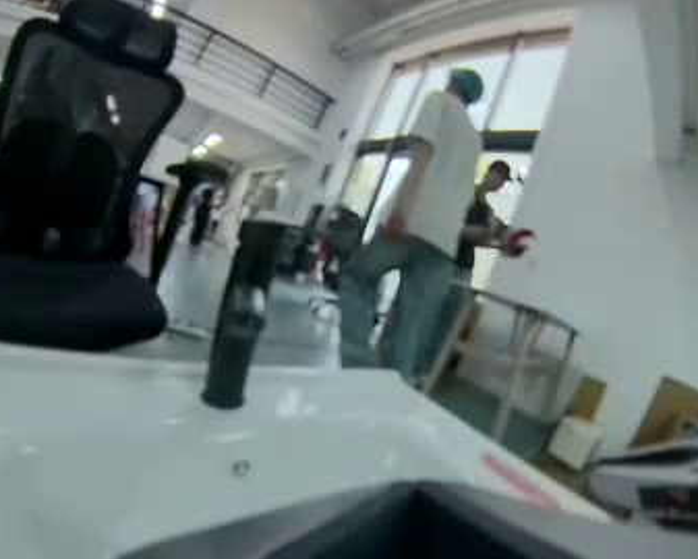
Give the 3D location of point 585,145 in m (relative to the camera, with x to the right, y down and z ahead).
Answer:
(2.086, -1.324, 2.312)

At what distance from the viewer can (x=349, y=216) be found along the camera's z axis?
127.79 inches

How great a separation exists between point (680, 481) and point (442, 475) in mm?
230

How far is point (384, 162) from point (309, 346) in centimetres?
372.9

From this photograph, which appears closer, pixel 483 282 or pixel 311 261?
pixel 483 282

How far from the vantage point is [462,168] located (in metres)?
1.216

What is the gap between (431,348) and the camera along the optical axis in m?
1.868

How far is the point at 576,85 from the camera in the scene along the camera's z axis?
246.1cm

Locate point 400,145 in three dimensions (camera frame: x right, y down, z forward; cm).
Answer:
(76.0, -213.0, 480.6)

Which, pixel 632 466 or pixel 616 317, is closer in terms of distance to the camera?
pixel 632 466

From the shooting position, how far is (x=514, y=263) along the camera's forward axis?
2610mm

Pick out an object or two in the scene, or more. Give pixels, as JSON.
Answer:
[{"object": "black office chair", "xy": [75, 193]}]

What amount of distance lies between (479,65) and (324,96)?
313.7cm

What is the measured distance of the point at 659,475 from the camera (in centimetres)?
12.1

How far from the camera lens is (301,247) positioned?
17.298ft

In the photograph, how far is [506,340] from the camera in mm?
2495

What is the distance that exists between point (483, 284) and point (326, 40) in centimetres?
579.0
